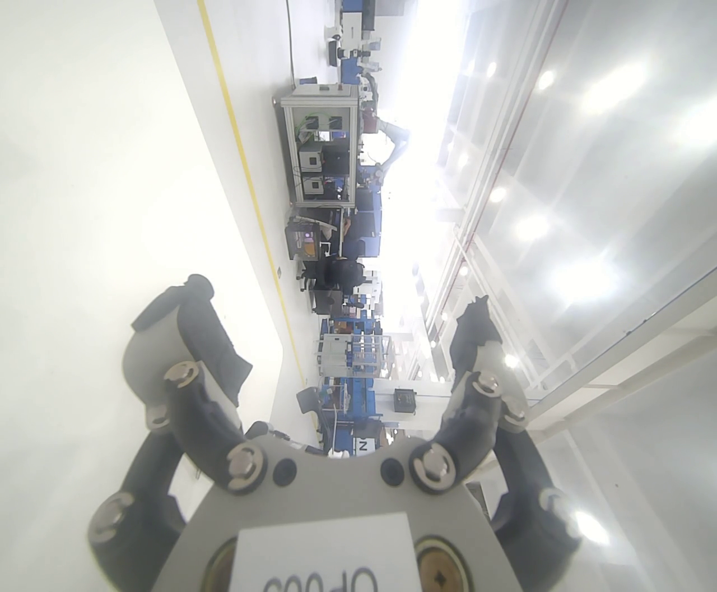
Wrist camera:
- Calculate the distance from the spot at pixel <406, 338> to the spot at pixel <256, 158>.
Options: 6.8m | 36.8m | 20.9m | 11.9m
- 6.8m
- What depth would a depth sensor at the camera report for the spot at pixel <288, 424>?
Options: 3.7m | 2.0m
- 3.7m
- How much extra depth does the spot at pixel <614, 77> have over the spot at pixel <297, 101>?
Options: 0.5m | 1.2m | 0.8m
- 1.2m
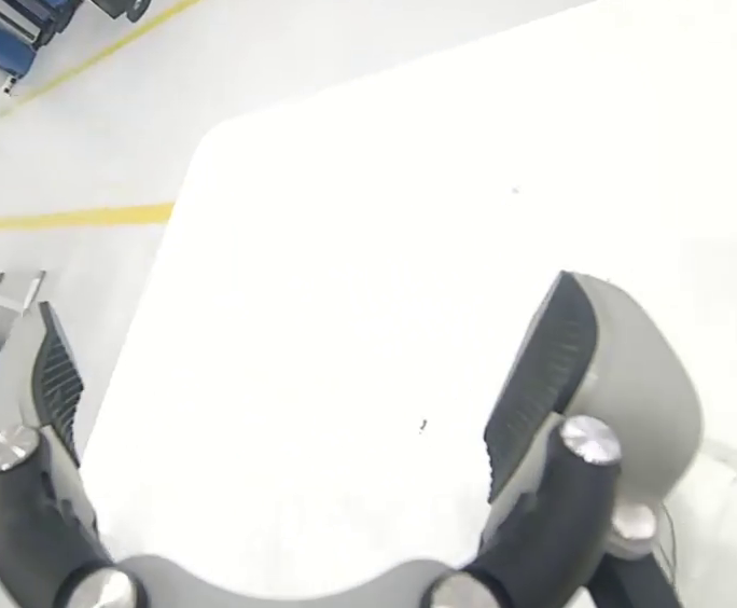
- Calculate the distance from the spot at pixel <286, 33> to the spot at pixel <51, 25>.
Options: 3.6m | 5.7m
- 3.6m
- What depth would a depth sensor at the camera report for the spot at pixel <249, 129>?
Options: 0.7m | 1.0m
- 0.7m
